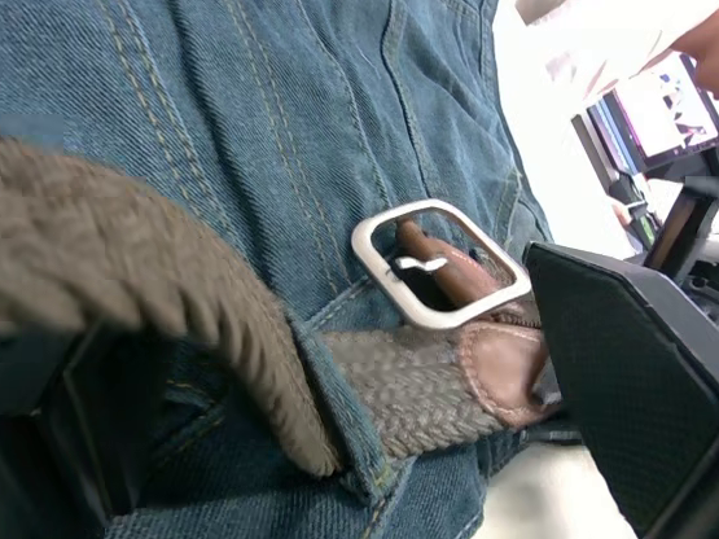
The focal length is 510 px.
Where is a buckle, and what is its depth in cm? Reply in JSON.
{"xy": [417, 314], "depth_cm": 14.1}
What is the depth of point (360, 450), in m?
0.108
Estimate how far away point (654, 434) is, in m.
0.065
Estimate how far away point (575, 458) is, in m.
0.255
